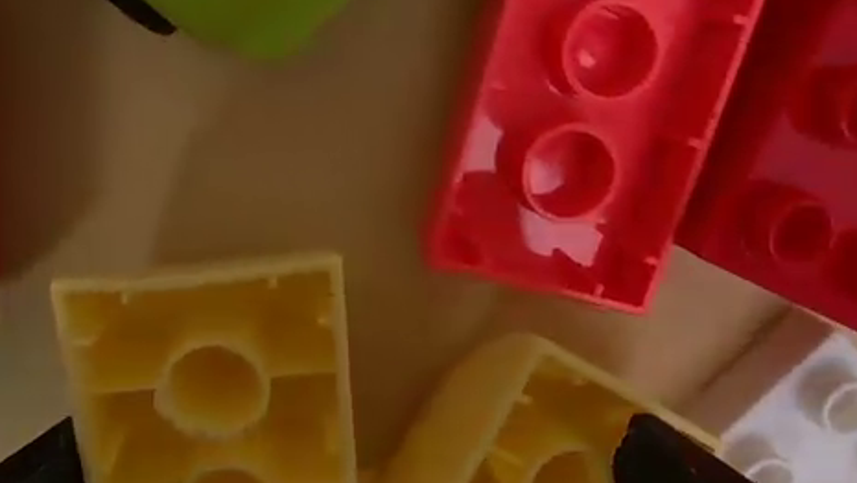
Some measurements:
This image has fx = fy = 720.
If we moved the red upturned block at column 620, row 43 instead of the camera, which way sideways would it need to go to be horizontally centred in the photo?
left

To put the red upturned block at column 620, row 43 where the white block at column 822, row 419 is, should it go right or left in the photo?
right

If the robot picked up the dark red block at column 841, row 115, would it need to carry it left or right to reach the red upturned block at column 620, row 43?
left

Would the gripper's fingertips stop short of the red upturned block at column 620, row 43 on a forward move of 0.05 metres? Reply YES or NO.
NO

